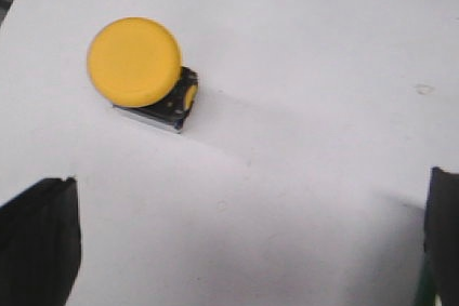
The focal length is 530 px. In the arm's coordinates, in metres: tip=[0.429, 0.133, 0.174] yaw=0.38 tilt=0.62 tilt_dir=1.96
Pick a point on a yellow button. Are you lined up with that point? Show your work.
Yellow button: at (134, 55)
Going straight down, the gripper lands at: (240, 238)
Offset right in the picture ≈ -0.045 m
Offset up in the picture ≈ 0.070 m
Picture right, in the arm's axes = (cos(yaw), sin(yaw)) = (cos(0.38), sin(0.38)) = (0.929, 0.371)
Picture up, in the arm's axes = (-sin(yaw), cos(yaw)) = (-0.371, 0.929)
Move = offset right × picture right + offset up × picture up = -0.045 × (0.929, 0.371) + 0.070 × (-0.371, 0.929) = (-0.068, 0.048) m
Goal = tip + move = (0.429, 0.133) + (-0.068, 0.048) = (0.361, 0.181) m
Length of the move = √((-0.068)² + 0.048²) = 0.083 m
Lined up (within 0.02 m)? 0.083 ≥ 0.02, so no
